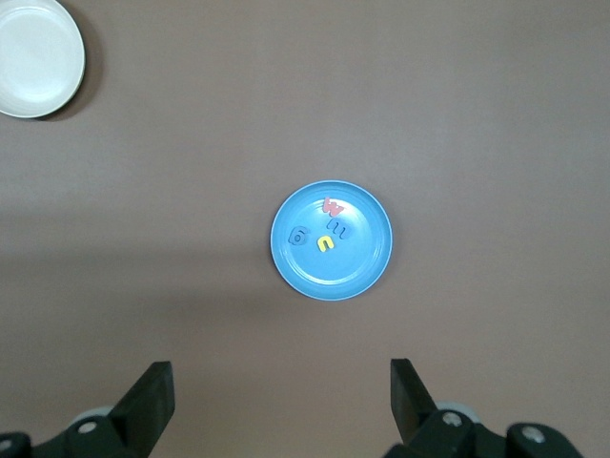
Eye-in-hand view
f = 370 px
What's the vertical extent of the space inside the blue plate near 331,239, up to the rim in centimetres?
1.6
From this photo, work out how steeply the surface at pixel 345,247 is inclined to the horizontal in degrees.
1
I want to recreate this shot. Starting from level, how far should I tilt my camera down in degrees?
85
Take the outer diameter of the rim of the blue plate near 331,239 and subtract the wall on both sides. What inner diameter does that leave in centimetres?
18.3
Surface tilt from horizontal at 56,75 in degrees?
0
